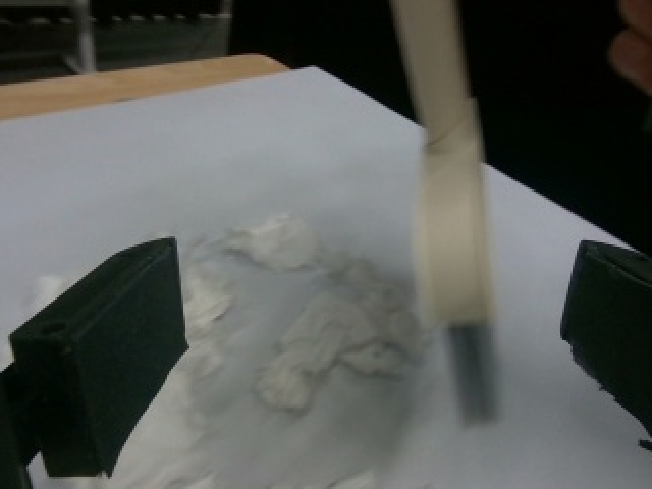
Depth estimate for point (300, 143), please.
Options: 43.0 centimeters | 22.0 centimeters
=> 43.0 centimeters
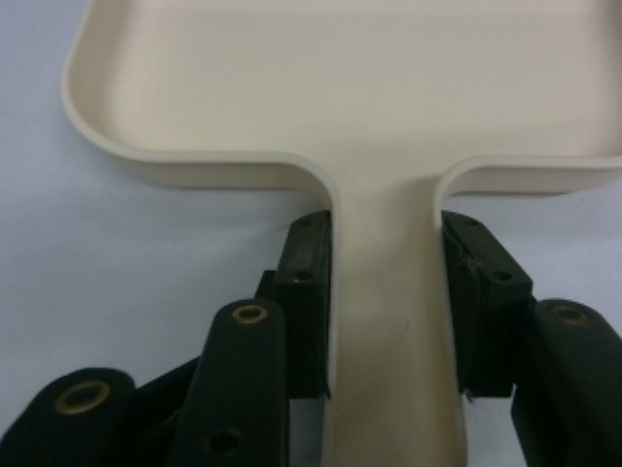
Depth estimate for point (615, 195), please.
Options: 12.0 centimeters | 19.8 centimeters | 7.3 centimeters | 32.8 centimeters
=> 12.0 centimeters
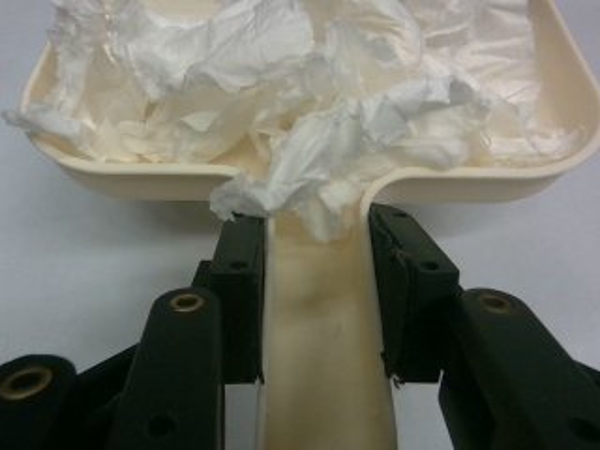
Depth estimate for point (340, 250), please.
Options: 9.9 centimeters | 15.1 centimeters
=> 9.9 centimeters
